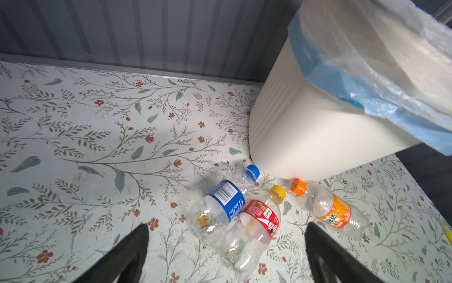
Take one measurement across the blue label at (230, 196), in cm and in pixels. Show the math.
Actual size: about 3.7 cm
Edge pixels: (221, 204), (239, 190)
Size in the image = sqrt((239 - 221)^2 + (204 - 190)^2) = 23 px
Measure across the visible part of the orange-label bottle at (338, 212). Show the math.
Actual size: about 4.1 cm
Edge pixels: (331, 208), (349, 219)
Size in the image = sqrt((349 - 331)^2 + (219 - 208)^2) = 21 px
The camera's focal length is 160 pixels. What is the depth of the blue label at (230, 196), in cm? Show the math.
Distance = focal length * actual size / size in the image = 160 * 3.7 / 23 = 25.7 cm
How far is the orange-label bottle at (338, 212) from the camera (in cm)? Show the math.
Distance = focal length * actual size / size in the image = 160 * 4.1 / 21 = 31.2 cm
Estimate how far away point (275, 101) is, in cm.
27.9
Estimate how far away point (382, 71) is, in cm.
13.2
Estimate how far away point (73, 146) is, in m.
0.27
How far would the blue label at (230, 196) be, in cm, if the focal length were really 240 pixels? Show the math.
Distance = focal length * actual size / size in the image = 240 * 3.7 / 23 = 38.6 cm
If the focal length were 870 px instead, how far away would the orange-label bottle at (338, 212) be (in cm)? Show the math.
Distance = focal length * actual size / size in the image = 870 * 4.1 / 21 = 169.9 cm
